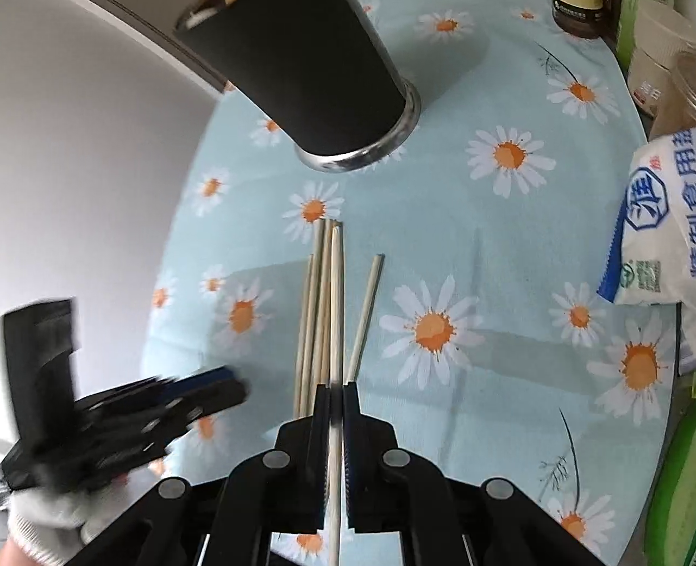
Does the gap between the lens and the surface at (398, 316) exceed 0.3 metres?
Nope
